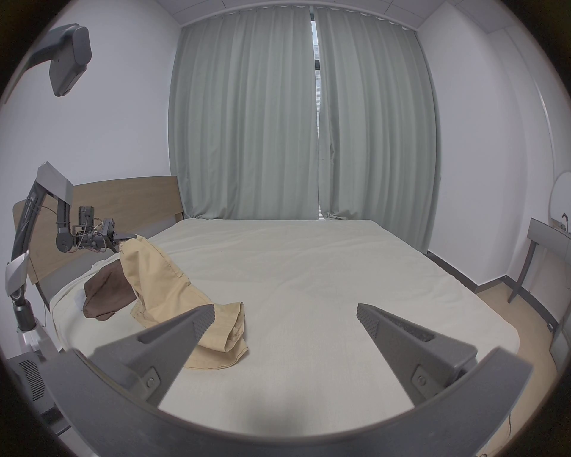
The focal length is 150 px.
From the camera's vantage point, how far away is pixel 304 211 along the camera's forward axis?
4.797 feet

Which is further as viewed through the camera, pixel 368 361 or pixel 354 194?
pixel 354 194

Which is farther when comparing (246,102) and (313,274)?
(246,102)

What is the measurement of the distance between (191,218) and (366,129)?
6.329 feet

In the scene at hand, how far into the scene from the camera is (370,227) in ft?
3.970

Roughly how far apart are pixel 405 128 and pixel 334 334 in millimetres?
1752

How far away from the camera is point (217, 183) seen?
4.644 ft

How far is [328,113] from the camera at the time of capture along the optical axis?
1.128 meters

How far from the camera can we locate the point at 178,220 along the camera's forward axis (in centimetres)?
146.4

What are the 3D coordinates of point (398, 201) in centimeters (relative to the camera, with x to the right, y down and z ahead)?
(111.9, -26.7, 129.8)

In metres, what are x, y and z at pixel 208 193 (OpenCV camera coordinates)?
(-0.768, -0.354, 1.436)

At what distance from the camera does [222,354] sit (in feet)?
0.890

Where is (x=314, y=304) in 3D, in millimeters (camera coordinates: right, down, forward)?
(91, 234, 448)

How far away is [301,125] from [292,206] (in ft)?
2.445

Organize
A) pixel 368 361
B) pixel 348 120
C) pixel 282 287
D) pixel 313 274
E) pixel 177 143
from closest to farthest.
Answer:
pixel 368 361
pixel 282 287
pixel 313 274
pixel 348 120
pixel 177 143

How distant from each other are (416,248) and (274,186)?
1700 millimetres

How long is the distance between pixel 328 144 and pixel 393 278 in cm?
116.3

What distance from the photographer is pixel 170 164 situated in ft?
4.321

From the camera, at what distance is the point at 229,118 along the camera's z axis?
1.182 m

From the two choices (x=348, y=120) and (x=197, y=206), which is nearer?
(x=348, y=120)

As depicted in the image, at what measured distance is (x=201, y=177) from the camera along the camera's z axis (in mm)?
1402

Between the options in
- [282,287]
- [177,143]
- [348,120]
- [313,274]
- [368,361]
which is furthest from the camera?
[177,143]

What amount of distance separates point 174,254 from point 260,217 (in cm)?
88.8
